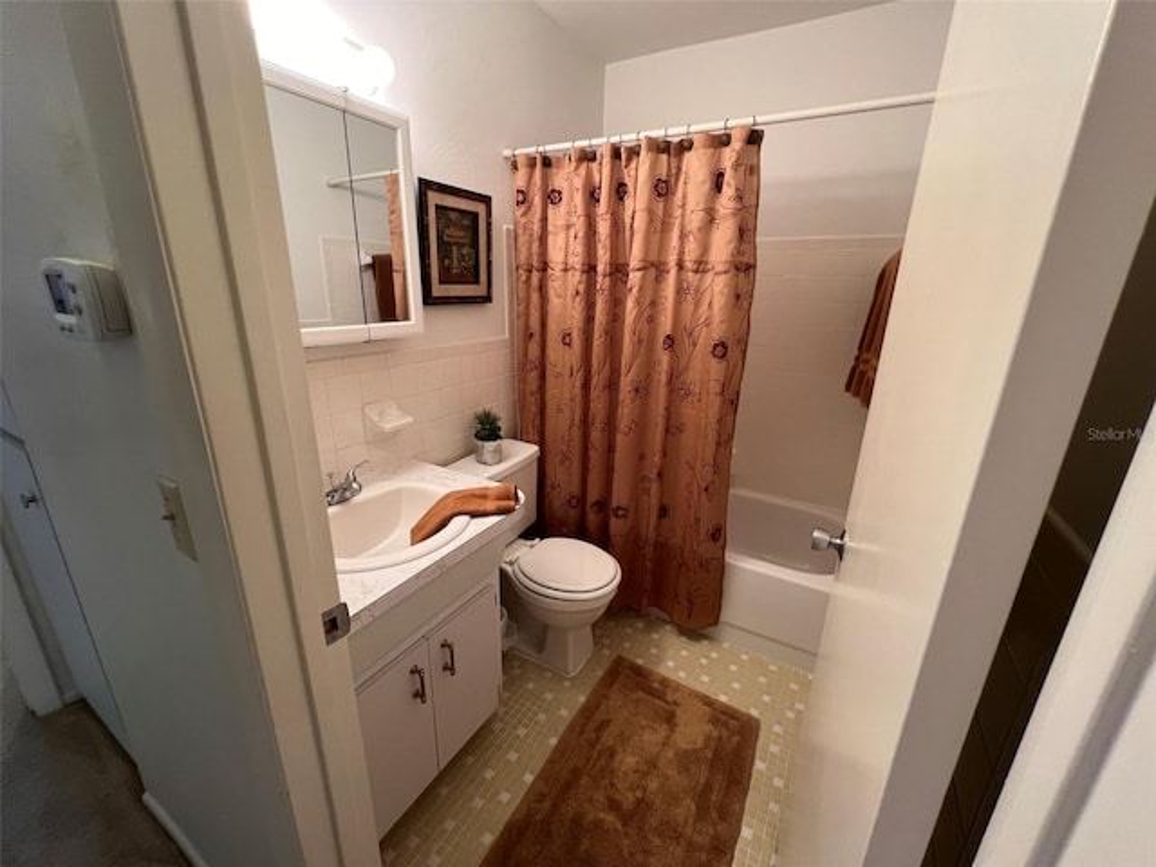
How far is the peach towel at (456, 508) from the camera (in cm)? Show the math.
Edges: (410, 529), (520, 493)
True span ≈ 30.8 cm
Apparent span = √((520 − 410)² + (529 − 493)²) = 116 px
Focal length ≈ 460 px
Depth = focal length × true span / apparent span = 460 × 30.8 / 116 = 122.1 cm
